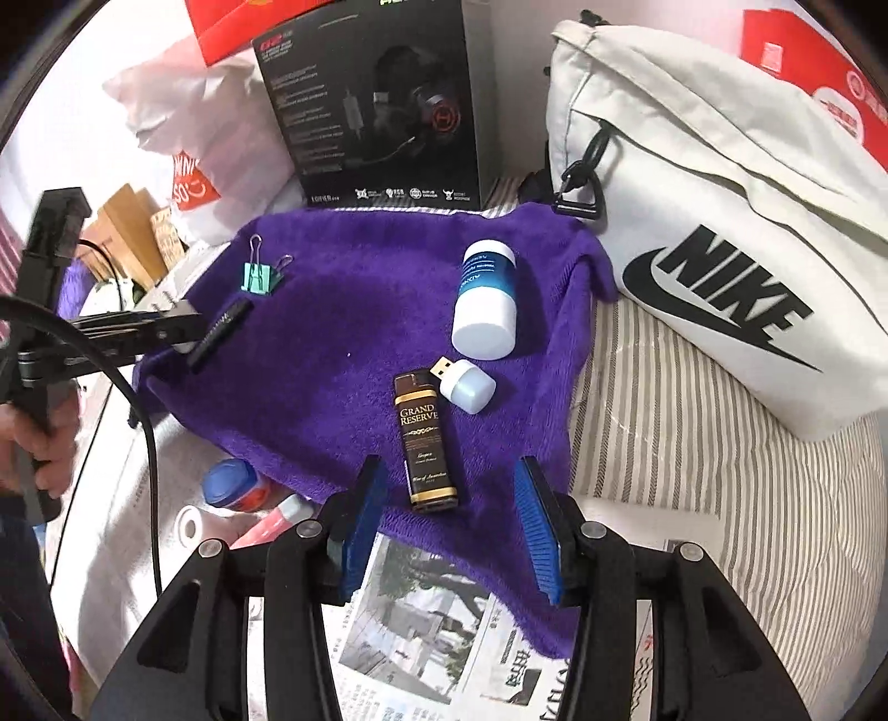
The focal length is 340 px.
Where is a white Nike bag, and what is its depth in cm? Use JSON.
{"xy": [720, 249], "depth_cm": 12.9}
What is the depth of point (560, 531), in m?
0.08
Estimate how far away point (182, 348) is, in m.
0.19
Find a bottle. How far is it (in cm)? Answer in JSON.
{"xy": [487, 299], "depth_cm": 18.4}
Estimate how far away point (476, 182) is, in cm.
27.7
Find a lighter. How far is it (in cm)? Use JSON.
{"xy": [424, 438], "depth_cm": 17.2}
